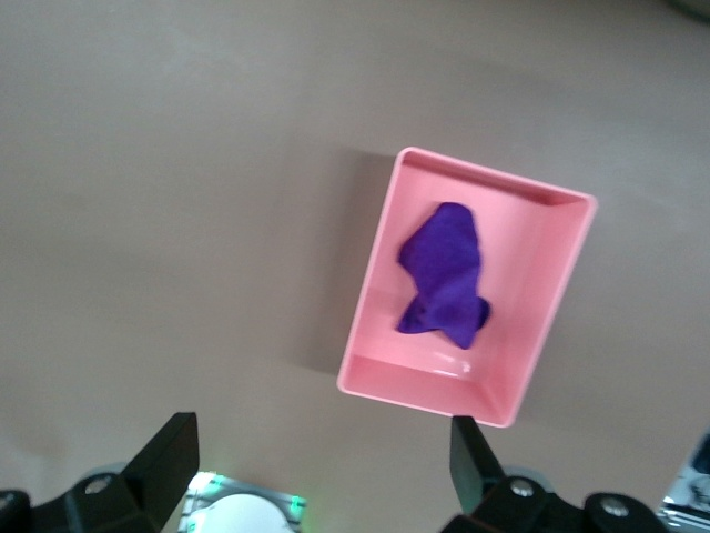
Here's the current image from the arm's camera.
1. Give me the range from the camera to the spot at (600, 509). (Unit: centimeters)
The depth is 9.6 centimeters.
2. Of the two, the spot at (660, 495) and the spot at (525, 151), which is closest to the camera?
The spot at (525, 151) is closer.
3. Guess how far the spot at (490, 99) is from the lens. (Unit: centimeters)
Its depth is about 56.6 centimeters.
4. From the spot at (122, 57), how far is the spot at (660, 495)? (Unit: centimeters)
They're about 106.0 centimeters apart.
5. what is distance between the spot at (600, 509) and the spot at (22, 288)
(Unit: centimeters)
Around 77.1 centimeters, point to point.
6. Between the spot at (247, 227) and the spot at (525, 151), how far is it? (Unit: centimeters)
Somewhere around 39.7 centimeters.
